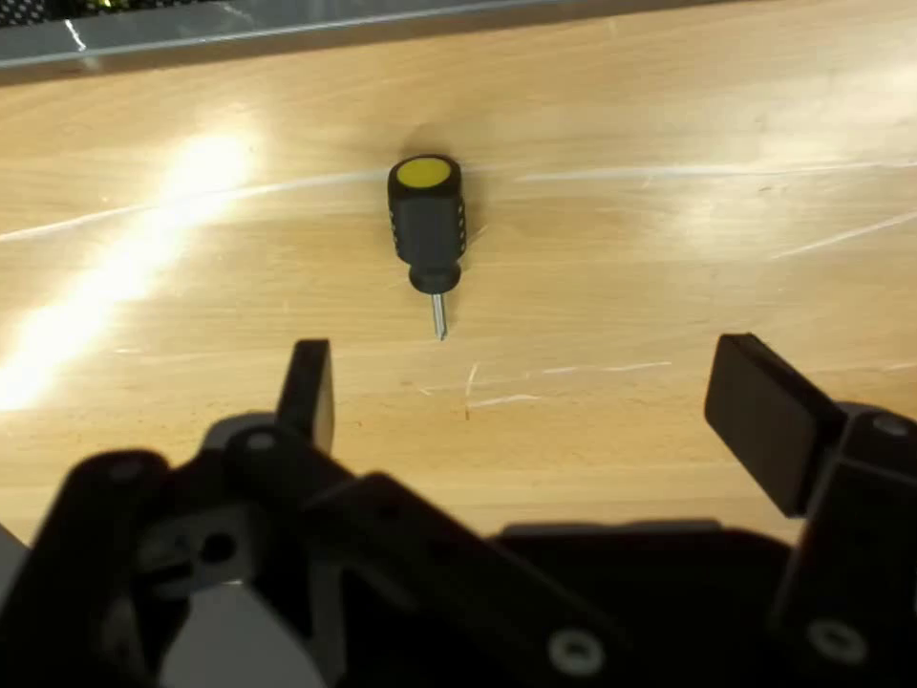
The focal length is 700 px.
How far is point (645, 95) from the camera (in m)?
0.260
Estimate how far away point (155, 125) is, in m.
0.289
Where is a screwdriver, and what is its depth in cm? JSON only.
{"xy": [427, 225], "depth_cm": 27.7}
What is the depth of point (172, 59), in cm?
27.6
